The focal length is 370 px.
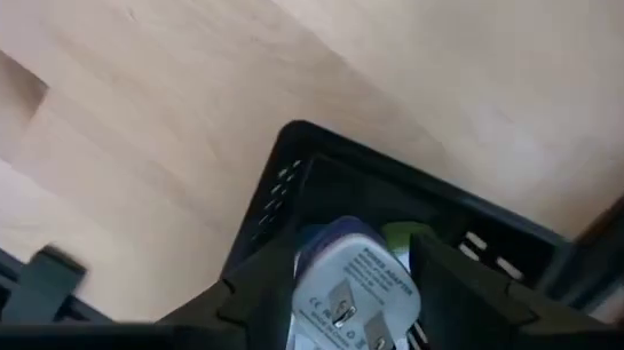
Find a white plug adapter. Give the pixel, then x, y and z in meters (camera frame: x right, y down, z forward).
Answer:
[350, 297], at (0.011, 0.034, 0.101)

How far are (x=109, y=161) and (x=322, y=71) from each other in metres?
0.117

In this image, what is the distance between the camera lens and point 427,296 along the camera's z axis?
0.297 feet

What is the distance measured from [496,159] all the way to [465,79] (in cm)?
4.3

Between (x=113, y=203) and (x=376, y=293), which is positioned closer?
(x=376, y=293)

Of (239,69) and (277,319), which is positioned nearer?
(277,319)

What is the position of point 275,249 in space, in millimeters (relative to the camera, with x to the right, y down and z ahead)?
(-9, 19, 93)

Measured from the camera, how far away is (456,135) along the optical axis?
0.185 metres

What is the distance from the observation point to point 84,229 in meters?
0.200

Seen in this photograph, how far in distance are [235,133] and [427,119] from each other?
95 mm

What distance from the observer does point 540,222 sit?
7.64 inches

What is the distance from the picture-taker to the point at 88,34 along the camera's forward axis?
17.7 cm

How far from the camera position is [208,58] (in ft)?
0.584

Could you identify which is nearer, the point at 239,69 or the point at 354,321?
the point at 354,321

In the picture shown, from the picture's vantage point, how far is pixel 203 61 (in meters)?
0.178

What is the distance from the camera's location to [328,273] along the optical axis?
10.1 cm

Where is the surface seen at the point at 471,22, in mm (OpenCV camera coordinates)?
(73, -70, 172)

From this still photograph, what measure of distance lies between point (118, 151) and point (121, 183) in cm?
1.7
